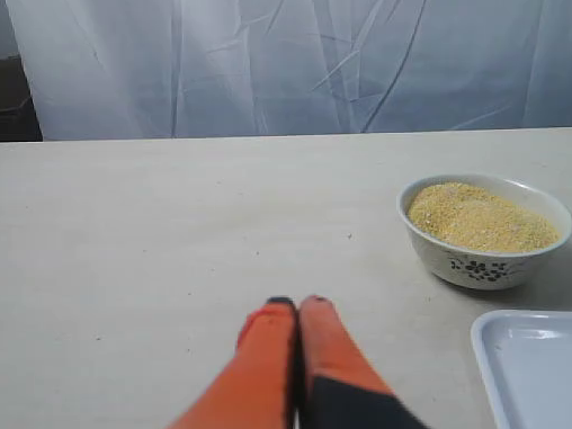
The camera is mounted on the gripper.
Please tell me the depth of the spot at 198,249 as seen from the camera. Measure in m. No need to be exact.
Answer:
0.50m or so.
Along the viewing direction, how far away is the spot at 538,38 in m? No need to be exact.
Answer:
About 0.74m.
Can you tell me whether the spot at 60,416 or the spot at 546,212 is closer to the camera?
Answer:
Closer: the spot at 60,416
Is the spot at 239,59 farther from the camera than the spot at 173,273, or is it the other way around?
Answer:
It would be the spot at 239,59.
